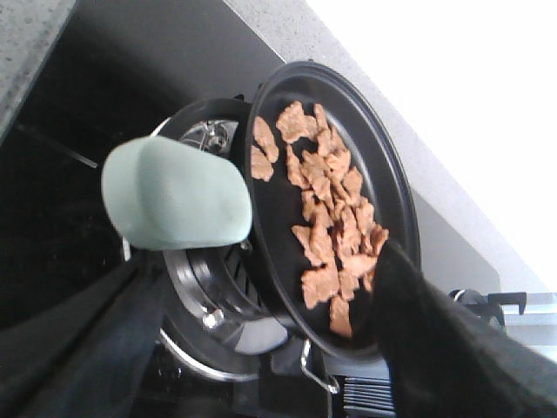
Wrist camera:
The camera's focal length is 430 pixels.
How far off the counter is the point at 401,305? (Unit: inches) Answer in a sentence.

Its height is 6.2 inches.

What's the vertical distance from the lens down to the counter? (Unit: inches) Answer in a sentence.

The camera is at 8.0 inches.

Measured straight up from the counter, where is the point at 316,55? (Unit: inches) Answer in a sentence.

It's 0.0 inches up.

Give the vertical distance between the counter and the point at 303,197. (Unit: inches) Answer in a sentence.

It's 2.5 inches up.

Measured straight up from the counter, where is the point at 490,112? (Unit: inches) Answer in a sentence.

It's 3.7 inches up.

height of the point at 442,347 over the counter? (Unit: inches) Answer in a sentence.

It's 6.7 inches up.

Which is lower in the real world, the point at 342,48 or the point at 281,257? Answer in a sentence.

It's the point at 342,48.

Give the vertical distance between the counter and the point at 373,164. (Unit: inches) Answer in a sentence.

It's 2.9 inches up.

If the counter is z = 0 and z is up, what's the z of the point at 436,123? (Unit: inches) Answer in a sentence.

It's 1.2 inches up.

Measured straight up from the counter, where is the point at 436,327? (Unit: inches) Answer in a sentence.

Its height is 6.7 inches.

